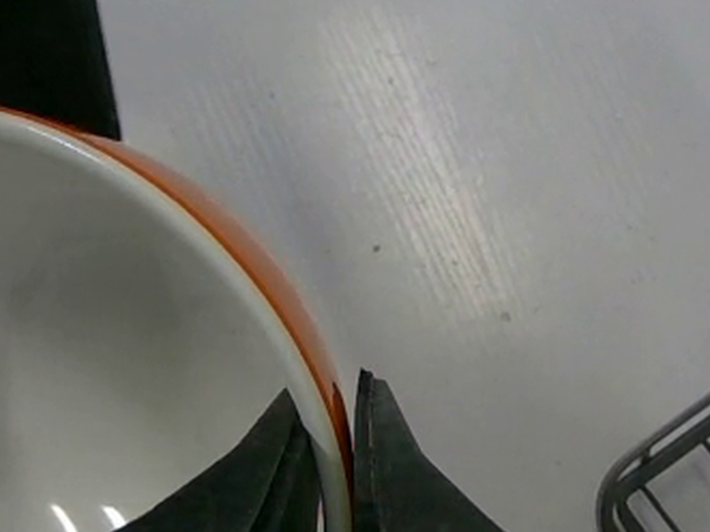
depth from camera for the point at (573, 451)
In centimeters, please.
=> About 34.5 centimeters from the camera.
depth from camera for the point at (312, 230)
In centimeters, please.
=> About 37.8 centimeters from the camera.
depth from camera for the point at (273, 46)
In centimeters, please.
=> About 39.9 centimeters from the camera.
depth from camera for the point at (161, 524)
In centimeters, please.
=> About 8.3 centimeters from the camera.
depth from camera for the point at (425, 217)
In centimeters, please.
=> About 37.3 centimeters from the camera.
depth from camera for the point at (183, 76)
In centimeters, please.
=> About 40.1 centimeters from the camera.
